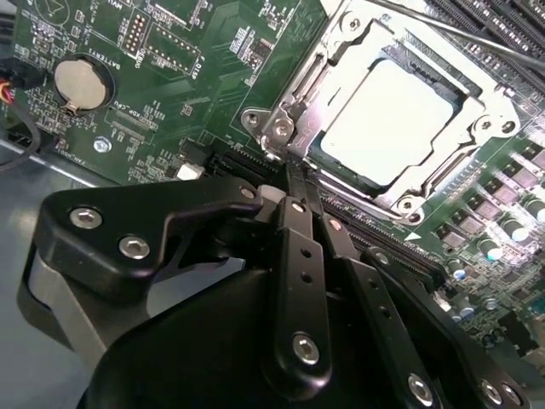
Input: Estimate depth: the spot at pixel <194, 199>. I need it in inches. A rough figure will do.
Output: About 4 inches from the camera.
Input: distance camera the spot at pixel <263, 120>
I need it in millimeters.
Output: That's 143 millimeters.
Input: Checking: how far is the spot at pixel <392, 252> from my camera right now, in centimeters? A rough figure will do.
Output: Approximately 18 centimeters.
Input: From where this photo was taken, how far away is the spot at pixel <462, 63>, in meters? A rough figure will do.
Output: I'd estimate 0.13 meters.
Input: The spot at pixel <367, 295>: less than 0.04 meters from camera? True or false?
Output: False
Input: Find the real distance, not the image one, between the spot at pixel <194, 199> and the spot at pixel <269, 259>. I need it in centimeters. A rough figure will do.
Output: Roughly 3 centimeters in a straight line.
